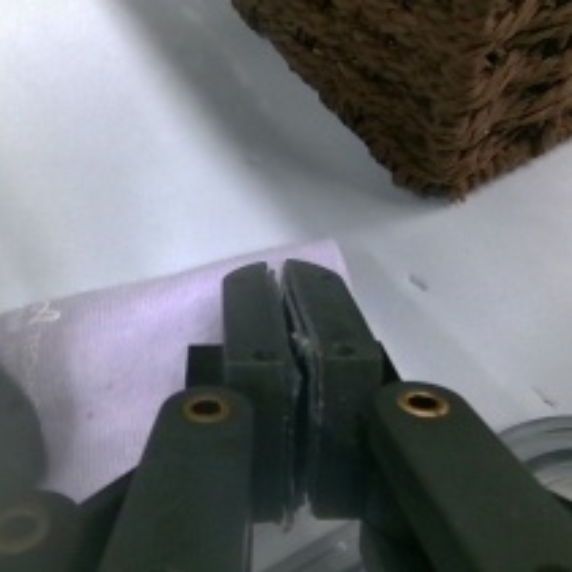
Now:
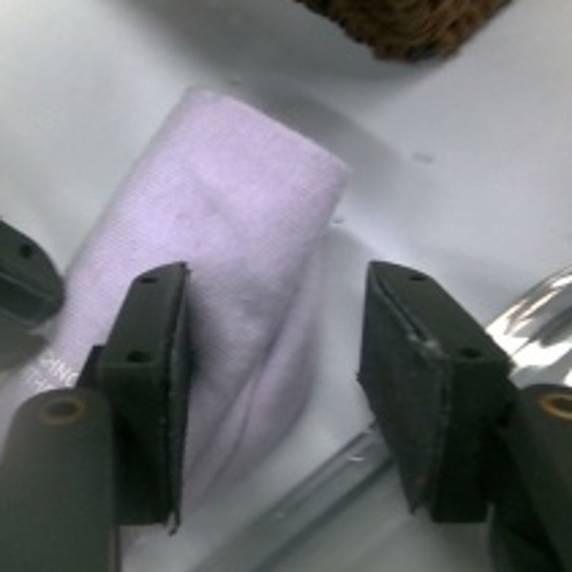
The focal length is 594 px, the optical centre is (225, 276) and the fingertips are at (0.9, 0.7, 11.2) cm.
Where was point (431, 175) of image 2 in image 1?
[423, 302]
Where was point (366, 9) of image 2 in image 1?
[399, 138]
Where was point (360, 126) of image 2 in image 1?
[366, 242]
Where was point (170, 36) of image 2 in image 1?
[197, 101]
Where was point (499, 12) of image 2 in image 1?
[504, 175]
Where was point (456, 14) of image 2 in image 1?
[475, 168]
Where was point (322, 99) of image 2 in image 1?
[335, 207]
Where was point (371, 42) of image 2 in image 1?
[394, 167]
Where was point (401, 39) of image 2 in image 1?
[425, 175]
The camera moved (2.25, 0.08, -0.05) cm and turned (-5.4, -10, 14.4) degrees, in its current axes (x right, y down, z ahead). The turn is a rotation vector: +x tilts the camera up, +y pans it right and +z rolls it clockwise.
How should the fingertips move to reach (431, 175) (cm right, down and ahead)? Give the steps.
Same point in image 1: (423, 302)
Lens distortion: small
Without the rotation = (423, 302) rotated by (5.4, 10, -14.4) degrees = (540, 178)
Shift in x = 540 - 431 = 109 px
Pixels from centre = 540 - 225 = 315 px
Depth = (focal length * move right - pixels from centre * move ahead) / shift = (594 * 2.25 - 315 * (-0.05)) / 109 = (1336.5 - (-15.75)) / 109 = 1352.25 / 109 = 12.4 cm
Right of the camera = (x - centre x) * depth / focal length = (431 - 225) * 12.4 / 594 = 4.3 cm
Down from the camera = (y - centre y) * depth / focal length = (175 - 276) * 12.4 / 594 = -2.1 cm
Offset = (right, down, depth) - fingertips = (4.3, -2.1, 12.4) - (0.9, 0.7, 11.2) = (3.4, -2.8, 1.2) cm
Between the fingers? no
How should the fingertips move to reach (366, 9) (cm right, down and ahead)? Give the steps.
Same point in image 1: (399, 138)
Lens distortion: small
Without the rotation = (399, 138) rotated by (5.4, 10, -14.4) degrees = (473, 10)
Shift in x = 473 - 366 = 107 px
Pixels from centre = 473 - 225 = 248 px
Depth = (focal length * move right - pixels from centre * move ahead) / shift = (594 * 2.25 - 248 * (-0.05)) / 107 = (1336.5 - (-12.4)) / 107 = 1348.9 / 107 = 12.6 cm
Right of the camera = (x - centre x) * depth / focal length = (366 - 225) * 12.6 / 594 = 3.0 cm
Down from the camera = (y - centre y) * depth / focal length = (9 - 276) * 12.6 / 594 = -5.7 cm
Offset = (right, down, depth) - fingertips = (3.0, -5.7, 12.6) - (0.9, 0.7, 11.2) = (2.1, -6.4, 1.4) cm
Between the fingers? no
